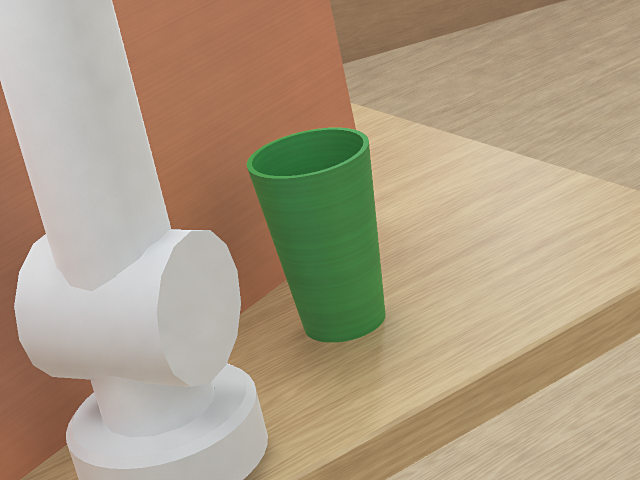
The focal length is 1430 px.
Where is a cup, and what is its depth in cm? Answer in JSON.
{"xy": [324, 228], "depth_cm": 76.2}
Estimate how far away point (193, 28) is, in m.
0.796
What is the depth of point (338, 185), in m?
0.753
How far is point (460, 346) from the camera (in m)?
0.768
